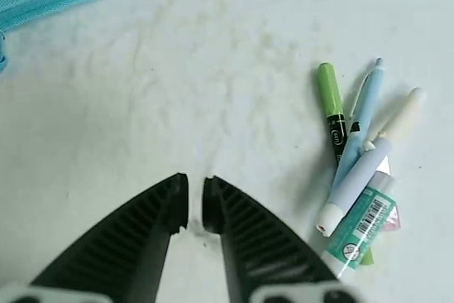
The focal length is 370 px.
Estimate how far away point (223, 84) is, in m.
0.26
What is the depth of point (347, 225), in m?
0.22
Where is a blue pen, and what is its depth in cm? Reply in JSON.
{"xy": [361, 119], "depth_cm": 25.3}
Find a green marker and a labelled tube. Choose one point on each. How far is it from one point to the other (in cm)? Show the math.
Green marker: at (328, 103), depth ≈ 25.9 cm
Labelled tube: at (360, 226), depth ≈ 21.6 cm
Difference across the image ≈ 7.5 cm
Depth difference = 25.9 - 21.6 = 4.3 cm
Distance = √(difference across the image² + depth difference²) = √(7.5² + 4.3²) = 8.6 cm
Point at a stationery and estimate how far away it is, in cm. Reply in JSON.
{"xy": [356, 157], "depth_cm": 23.6}
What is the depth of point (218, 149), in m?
0.25
